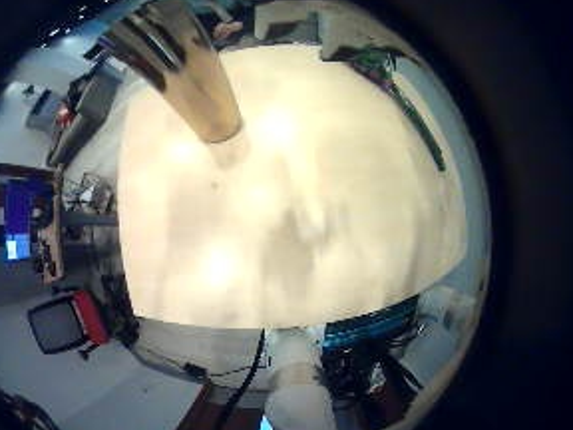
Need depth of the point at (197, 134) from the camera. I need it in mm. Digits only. 238
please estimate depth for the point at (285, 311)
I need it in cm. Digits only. 25.3
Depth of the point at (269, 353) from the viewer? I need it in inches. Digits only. 9.4
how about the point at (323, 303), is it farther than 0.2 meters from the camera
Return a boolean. True
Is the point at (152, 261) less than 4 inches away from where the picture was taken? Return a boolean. False
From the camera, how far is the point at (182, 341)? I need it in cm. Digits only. 79.2
